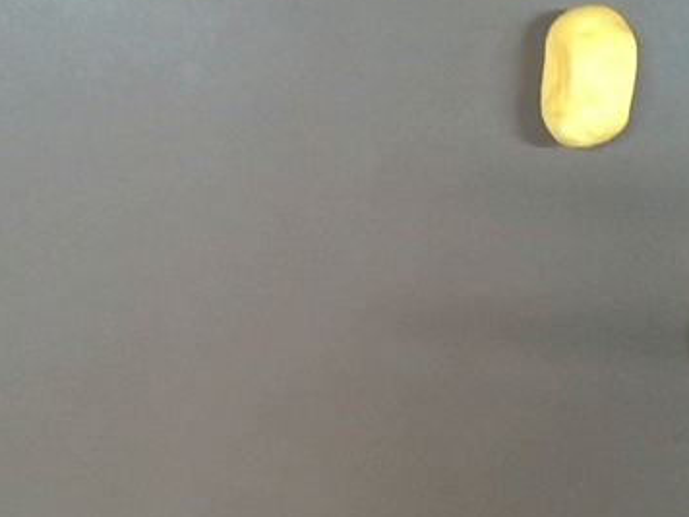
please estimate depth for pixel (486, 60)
55.9 cm

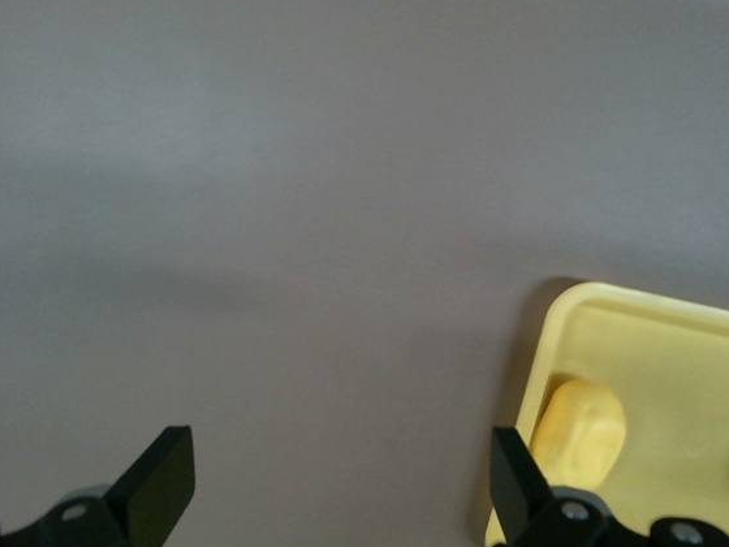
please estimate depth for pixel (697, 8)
37.6 cm

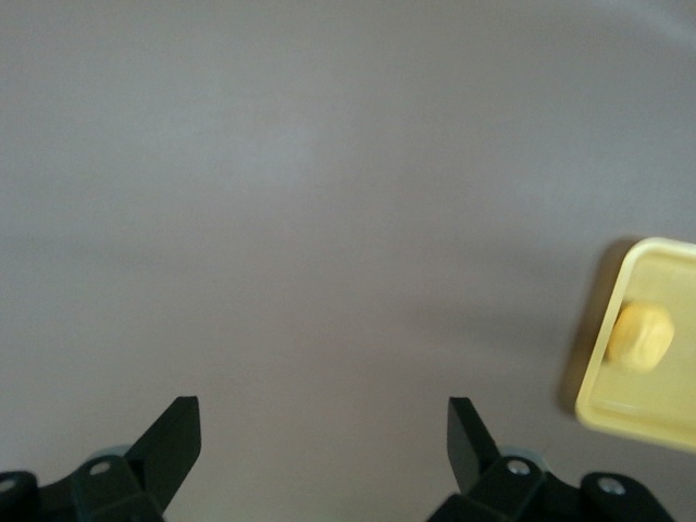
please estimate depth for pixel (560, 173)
53.9 cm

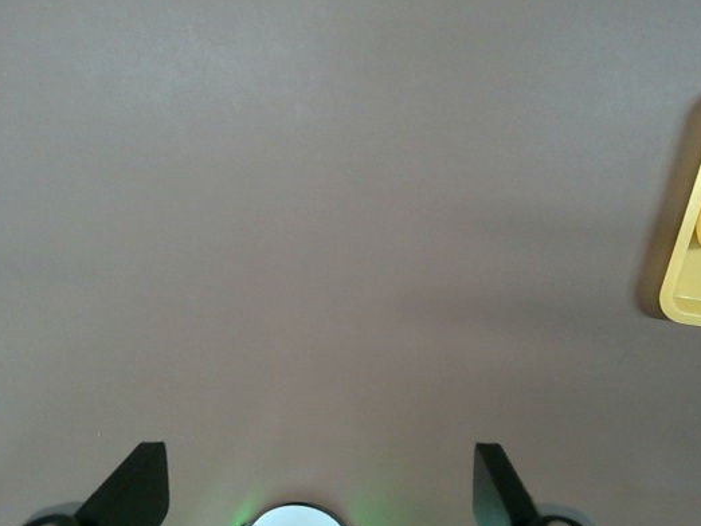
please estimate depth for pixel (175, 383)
68.5 cm

